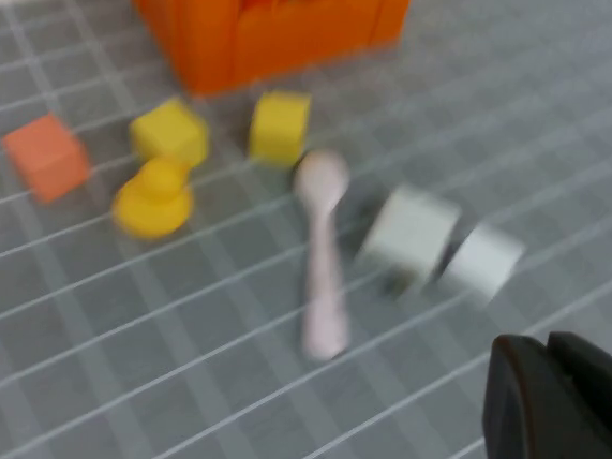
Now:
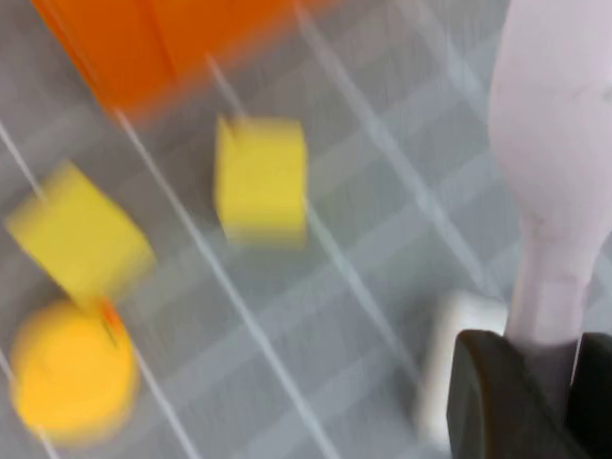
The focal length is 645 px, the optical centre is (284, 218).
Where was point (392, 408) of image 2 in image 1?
[349, 251]
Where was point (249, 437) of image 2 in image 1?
[254, 256]
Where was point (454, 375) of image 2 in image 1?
on the gripper
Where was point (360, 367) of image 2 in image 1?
[330, 226]
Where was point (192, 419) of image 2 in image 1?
[218, 242]
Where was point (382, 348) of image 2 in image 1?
[345, 217]
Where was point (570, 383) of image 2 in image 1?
on the gripper
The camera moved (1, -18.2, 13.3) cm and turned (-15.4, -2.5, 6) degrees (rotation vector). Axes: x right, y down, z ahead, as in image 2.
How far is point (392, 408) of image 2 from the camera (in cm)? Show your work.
In image 1: (349, 251)
Lens distortion: small
Corrected for the turn = (349, 251) rotated by (15.4, 2.5, -6) degrees = (374, 67)
Shift in y = 67 - 408 = -341 px
Pixels from centre = 67 - 218 = -151 px
Depth = (focal length * move down - pixels from centre * move ahead) / shift = (645 * (-18.2) - (-151) * 13.3) / (-341) = (-11739 - (-2008.3)) / (-341) = -9730.7 / (-341) = 28.5 cm
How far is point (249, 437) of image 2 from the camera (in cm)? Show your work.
In image 1: (254, 256)
Lens distortion: small
Corrected for the turn = (254, 256) rotated by (15.4, 2.5, -6) degrees = (277, 82)
Shift in y = 82 - 437 = -355 px
Pixels from centre = 82 - 218 = -136 px
Depth = (focal length * move down - pixels from centre * move ahead) / shift = (645 * (-18.2) - (-136) * 13.3) / (-355) = (-11739 - (-1808.8)) / (-355) = -9930.2 / (-355) = 28.0 cm
